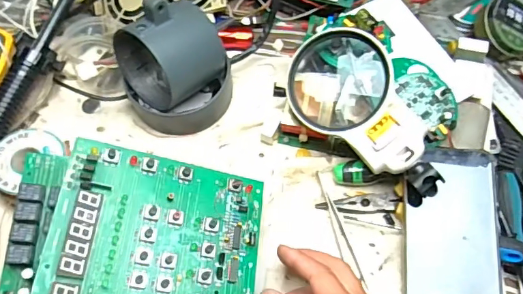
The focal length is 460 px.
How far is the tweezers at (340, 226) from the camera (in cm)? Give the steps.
Opposite edges: (320, 172), (365, 290)
Actual span across the line of sight ≈ 11.9 cm
Apparent span = sqrt((365 - 320)^2 + (290 - 172)^2) = 126 px
Depth = focal length * actual span / apparent span = 460 * 11.9 / 126 = 43.4 cm
